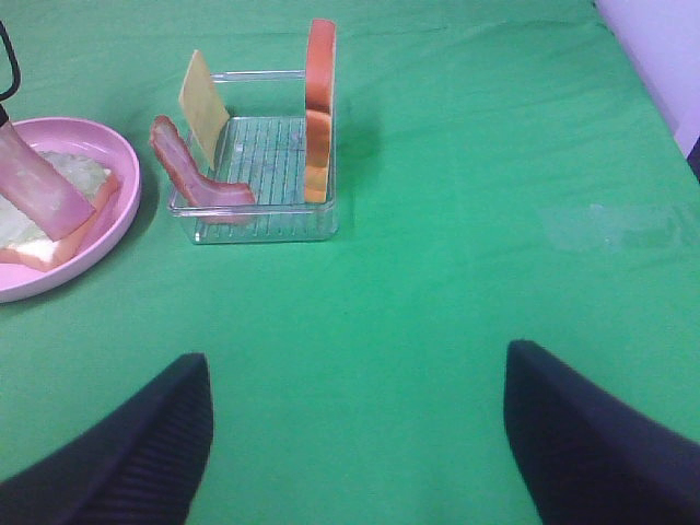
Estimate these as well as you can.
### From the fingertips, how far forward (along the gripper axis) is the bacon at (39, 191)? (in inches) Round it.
Estimated 13 inches.

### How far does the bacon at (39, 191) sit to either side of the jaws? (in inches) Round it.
That's 9 inches to the left.

